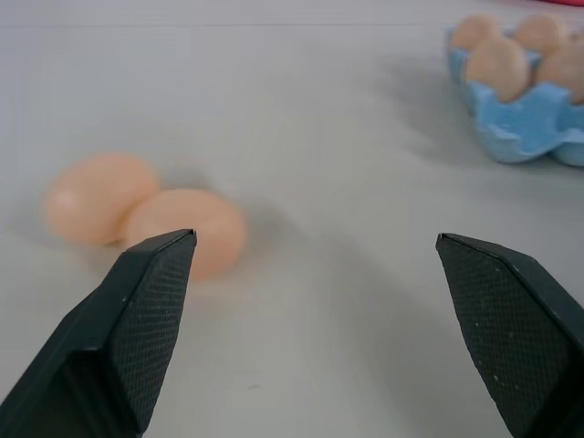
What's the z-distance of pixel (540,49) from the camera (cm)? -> Roughly 23.9 cm from the viewpoint.
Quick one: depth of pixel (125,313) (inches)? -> Roughly 2.4 in.
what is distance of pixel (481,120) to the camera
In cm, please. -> Maybe 23.2 cm.
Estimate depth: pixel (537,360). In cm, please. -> Pixel (537,360) sits about 6.3 cm away.
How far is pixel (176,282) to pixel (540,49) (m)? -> It's about 0.279 m.
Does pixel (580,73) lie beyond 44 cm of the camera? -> No.
